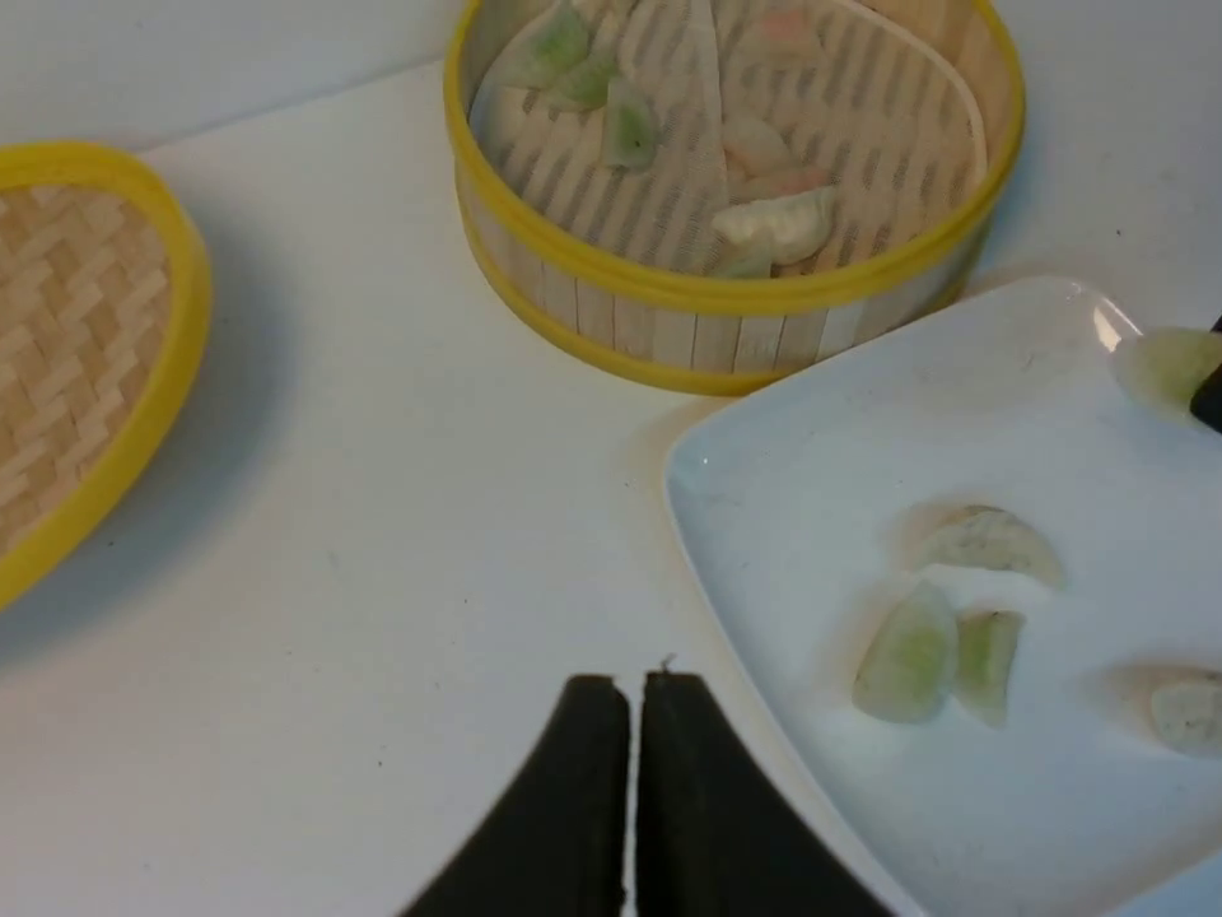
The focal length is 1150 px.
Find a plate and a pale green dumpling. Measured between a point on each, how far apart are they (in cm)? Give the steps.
Plate: at (1045, 817), depth ≈ 42.1 cm
Pale green dumpling: at (633, 125), depth ≈ 53.2 cm
Offset across the image ≈ 32.2 cm
Depth offset = 53.2 − 42.1 = 11.1 cm
Total distance = √(offset across the image² + depth offset²) = √(32.2² + 11.1²) = 34.1 cm
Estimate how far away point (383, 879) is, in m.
0.41
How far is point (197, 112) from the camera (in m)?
0.58
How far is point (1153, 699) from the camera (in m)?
0.44
